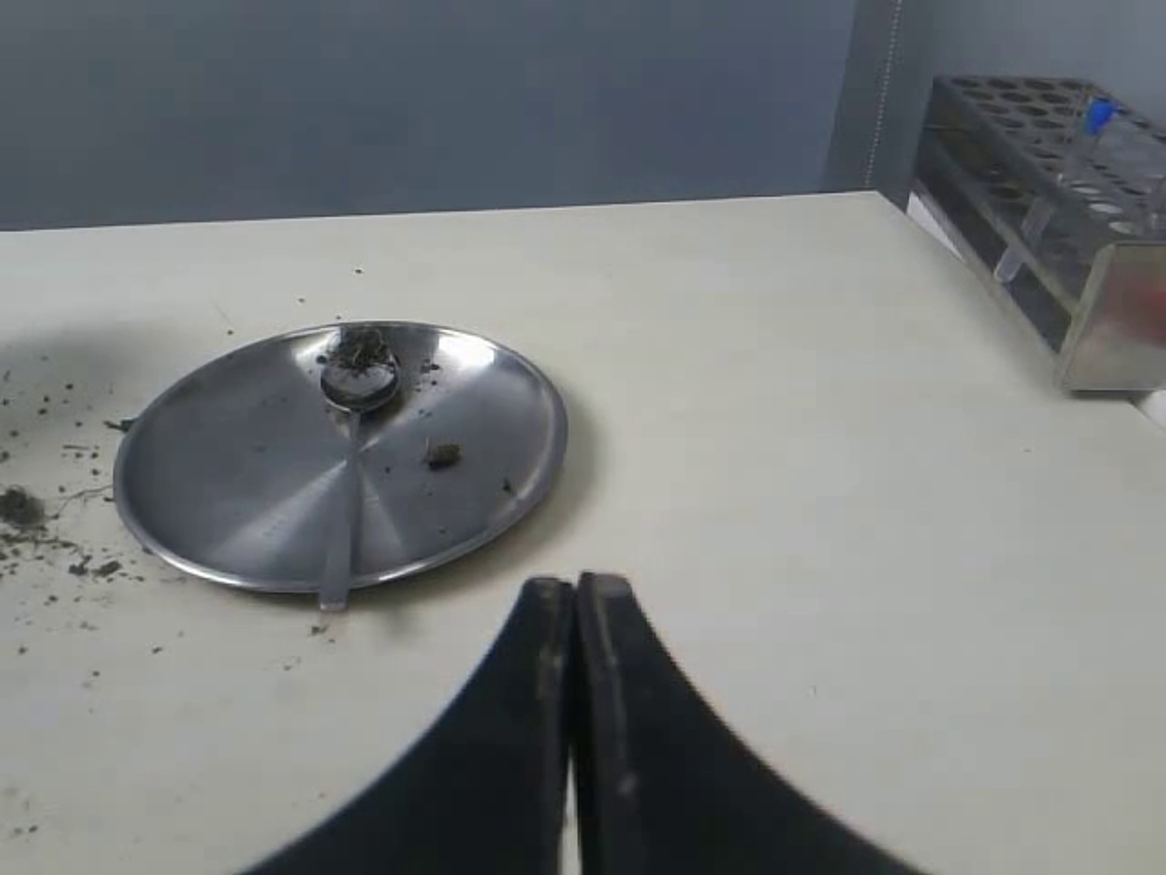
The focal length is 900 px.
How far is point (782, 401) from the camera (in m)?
0.48
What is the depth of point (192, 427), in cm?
43.7
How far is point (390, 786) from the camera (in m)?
0.07
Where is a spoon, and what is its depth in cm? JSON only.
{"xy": [347, 456], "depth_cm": 43.0}
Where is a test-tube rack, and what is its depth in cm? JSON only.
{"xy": [1055, 201], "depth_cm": 49.1}
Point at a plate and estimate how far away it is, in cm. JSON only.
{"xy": [217, 493], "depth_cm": 40.5}
